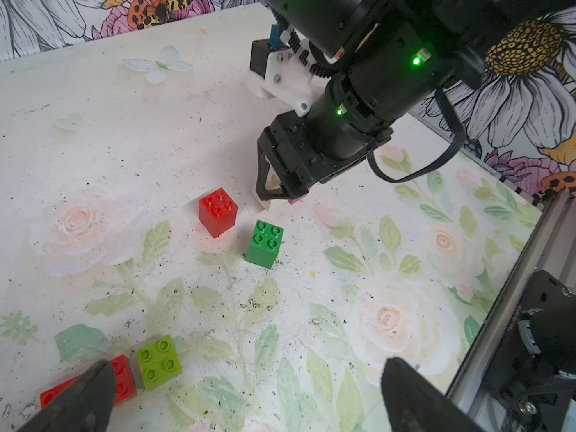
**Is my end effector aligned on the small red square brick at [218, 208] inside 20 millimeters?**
no

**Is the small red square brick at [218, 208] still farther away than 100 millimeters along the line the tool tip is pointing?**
yes

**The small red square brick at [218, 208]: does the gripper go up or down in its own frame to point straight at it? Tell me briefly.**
The gripper should go down.

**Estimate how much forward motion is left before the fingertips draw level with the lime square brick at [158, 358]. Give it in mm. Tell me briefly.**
Something like 99 millimeters.

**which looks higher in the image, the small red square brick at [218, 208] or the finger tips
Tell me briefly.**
The small red square brick at [218, 208] is higher in the image.

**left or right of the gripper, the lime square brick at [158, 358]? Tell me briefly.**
For the lime square brick at [158, 358], it's left.

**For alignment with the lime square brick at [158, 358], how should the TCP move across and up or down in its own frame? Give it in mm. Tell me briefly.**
You'd move 80 millimeters to the left and 118 millimeters down.

